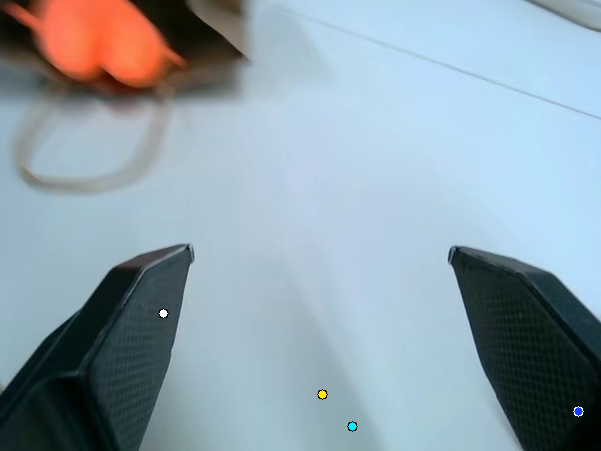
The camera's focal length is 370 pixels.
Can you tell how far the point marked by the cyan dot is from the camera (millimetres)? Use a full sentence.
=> The range from the camera to the point marked by the cyan dot is 139 mm.
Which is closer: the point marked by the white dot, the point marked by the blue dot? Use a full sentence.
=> In the depth comparison of the point marked by the white dot and the point marked by the blue dot, the closer one is the point marked by the blue dot.
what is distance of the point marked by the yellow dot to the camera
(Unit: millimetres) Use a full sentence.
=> The point marked by the yellow dot is at a depth of 147 mm.
